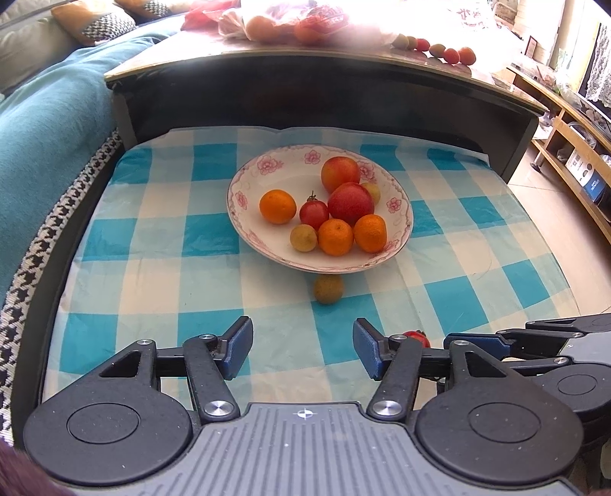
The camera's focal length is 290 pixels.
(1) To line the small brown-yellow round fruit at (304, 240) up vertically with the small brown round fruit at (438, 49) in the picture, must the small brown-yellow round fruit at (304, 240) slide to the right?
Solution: yes
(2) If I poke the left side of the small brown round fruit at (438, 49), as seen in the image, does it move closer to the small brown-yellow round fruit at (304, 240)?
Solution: no
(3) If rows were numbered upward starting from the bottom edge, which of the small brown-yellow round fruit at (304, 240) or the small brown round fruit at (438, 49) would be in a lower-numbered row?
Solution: the small brown-yellow round fruit
